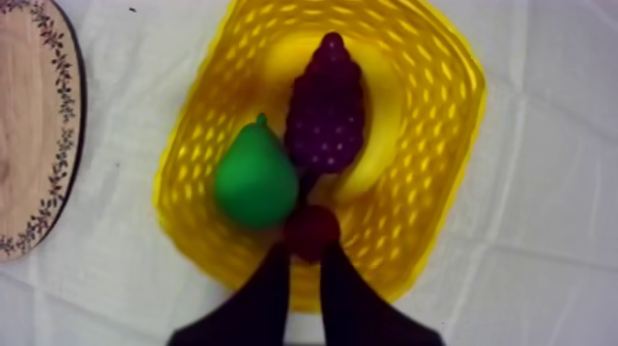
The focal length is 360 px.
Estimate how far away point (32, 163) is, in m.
0.266
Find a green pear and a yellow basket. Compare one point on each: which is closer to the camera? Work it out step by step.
Green pear: pixel (256, 179), depth ≈ 23.9 cm
Yellow basket: pixel (423, 82), depth ≈ 27.6 cm
Depths: 23.9 < 27.6
Closer: green pear
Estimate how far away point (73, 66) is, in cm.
25.9
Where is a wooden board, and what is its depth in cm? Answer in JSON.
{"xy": [41, 66], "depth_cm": 25.9}
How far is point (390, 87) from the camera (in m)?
0.297
